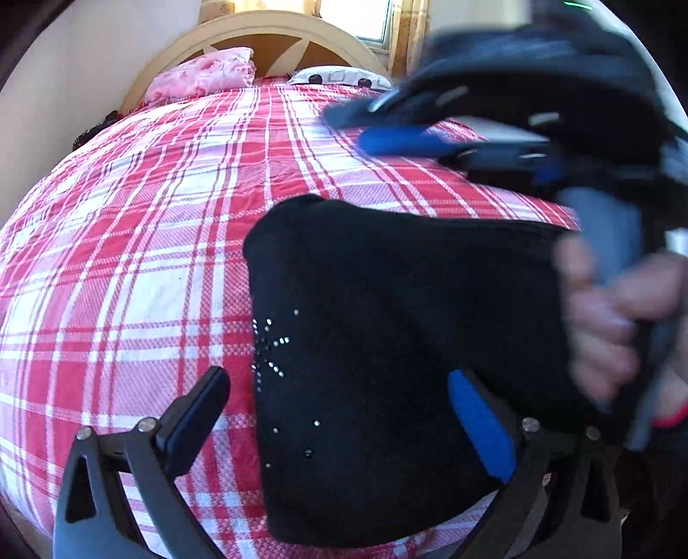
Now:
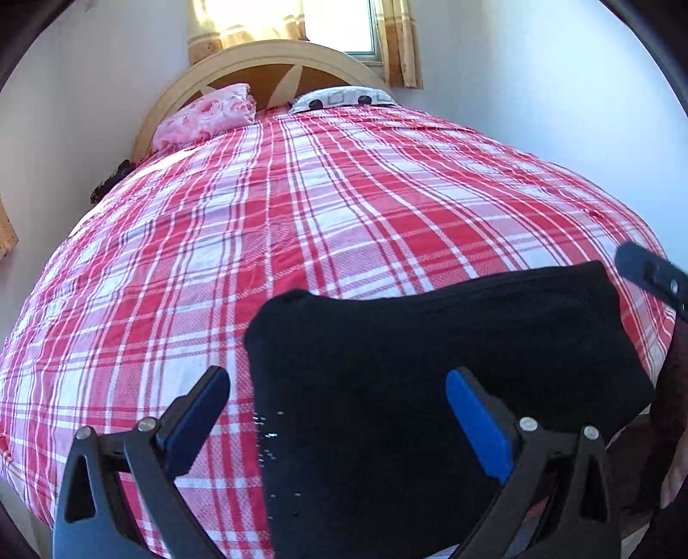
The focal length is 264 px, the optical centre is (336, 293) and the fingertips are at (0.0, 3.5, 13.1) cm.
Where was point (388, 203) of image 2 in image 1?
[393, 159]
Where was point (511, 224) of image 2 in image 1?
[508, 194]
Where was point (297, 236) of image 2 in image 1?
[300, 171]
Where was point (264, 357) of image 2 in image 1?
[270, 255]
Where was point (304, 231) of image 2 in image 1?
[307, 168]
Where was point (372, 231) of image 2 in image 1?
[380, 174]
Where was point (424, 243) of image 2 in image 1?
[433, 191]
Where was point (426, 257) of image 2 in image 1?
[436, 202]
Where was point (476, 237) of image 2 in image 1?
[480, 197]
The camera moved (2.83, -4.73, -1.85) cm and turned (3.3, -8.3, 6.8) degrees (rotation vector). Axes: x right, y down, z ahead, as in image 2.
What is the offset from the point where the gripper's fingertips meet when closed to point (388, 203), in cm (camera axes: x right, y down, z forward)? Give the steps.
Match in image 1: (393, 159)
Lens distortion: too large to triangulate
Depth by eye ≈ 30.2 cm
Right of the camera ≈ 6.3 cm
Down from the camera ≈ -10.9 cm
Offset = (right, down, depth) - fingertips = (6.3, -10.9, 30.2) - (0.0, 3.5, 13.1) = (6.3, -14.4, 17.1) cm
Between the fingers? no
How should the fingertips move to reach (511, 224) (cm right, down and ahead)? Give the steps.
Match in image 1: (508, 194)
Lens distortion: too large to triangulate
Depth by eye ≈ 23.3 cm
Right of the camera ≈ 18.9 cm
Down from the camera ≈ -7.4 cm
Offset = (right, down, depth) - fingertips = (18.9, -7.4, 23.3) - (0.0, 3.5, 13.1) = (18.9, -10.9, 10.2) cm
Between the fingers? no
